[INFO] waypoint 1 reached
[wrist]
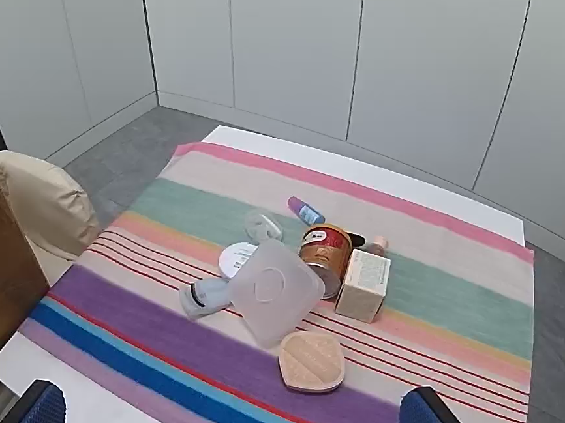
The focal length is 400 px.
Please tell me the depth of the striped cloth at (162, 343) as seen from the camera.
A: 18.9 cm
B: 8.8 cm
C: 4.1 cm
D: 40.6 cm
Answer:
D
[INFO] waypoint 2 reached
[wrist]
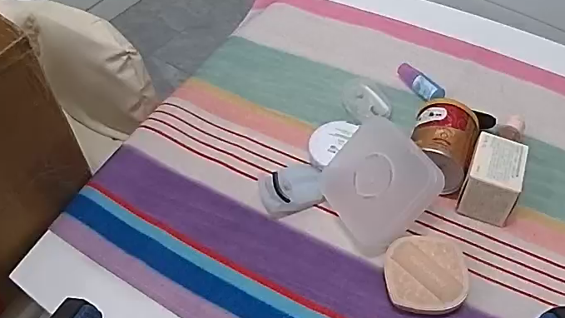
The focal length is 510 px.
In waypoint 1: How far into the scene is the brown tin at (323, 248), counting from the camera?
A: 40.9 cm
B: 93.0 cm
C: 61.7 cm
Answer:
A
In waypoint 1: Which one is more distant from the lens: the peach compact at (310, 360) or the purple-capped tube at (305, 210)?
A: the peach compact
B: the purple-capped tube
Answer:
B
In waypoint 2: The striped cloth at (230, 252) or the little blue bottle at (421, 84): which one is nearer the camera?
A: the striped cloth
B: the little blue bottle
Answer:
A
